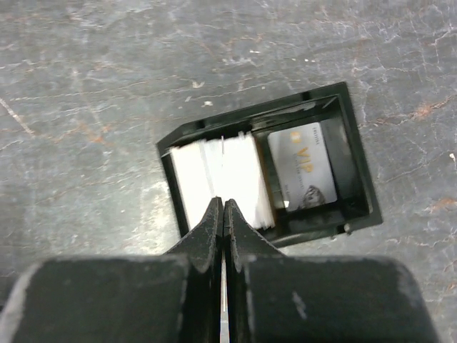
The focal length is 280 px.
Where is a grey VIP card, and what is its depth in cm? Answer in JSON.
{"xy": [298, 153], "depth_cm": 30.6}
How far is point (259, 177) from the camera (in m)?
0.253
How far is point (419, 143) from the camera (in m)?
0.298
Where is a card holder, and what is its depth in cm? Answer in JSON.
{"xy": [325, 106], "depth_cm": 26.0}
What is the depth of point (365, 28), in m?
0.302
